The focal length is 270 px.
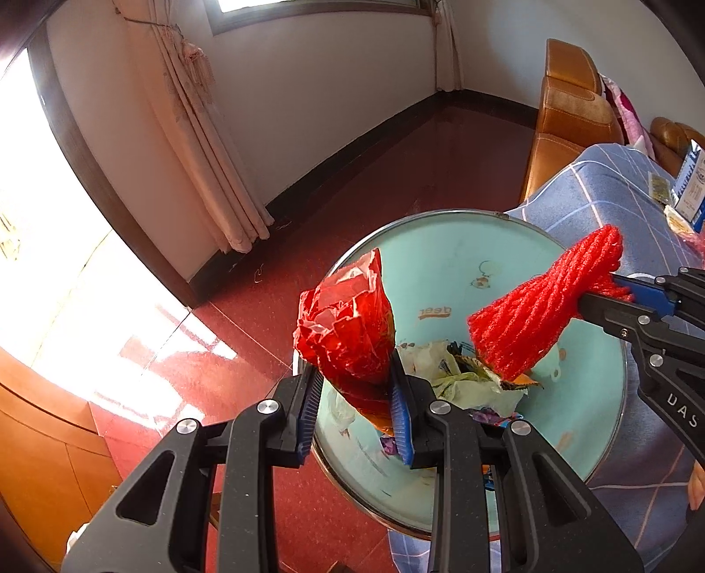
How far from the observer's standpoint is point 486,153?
4.616ft

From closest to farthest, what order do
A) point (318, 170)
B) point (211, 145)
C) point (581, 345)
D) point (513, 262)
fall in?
point (581, 345), point (513, 262), point (211, 145), point (318, 170)

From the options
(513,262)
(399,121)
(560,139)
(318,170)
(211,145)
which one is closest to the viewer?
(513,262)

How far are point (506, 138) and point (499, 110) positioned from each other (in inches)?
26.79

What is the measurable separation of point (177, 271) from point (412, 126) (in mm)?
1749

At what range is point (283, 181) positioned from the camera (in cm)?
110.6

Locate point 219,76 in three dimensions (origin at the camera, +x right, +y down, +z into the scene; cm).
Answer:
(-43.9, -69.3, 61.5)

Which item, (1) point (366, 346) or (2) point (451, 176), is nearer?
(1) point (366, 346)

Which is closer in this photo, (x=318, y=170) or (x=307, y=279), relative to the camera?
(x=307, y=279)

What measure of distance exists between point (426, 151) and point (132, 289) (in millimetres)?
1811

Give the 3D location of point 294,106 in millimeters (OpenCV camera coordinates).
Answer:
(-242, -751, 941)

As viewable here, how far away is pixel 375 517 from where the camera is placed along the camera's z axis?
0.301 feet

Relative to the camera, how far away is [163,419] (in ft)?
2.306

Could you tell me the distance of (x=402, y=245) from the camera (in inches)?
8.04

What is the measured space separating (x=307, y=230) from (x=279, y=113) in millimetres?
517

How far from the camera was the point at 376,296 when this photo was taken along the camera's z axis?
0.294ft

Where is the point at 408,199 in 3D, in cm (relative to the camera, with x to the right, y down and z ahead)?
(25.5, -39.9, 118.2)

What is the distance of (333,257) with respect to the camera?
39.94 inches

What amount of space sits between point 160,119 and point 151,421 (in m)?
0.996

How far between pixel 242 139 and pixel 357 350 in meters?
1.018

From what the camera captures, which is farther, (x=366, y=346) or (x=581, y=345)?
(x=581, y=345)

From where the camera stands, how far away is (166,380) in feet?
2.582

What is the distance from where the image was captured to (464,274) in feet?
0.794
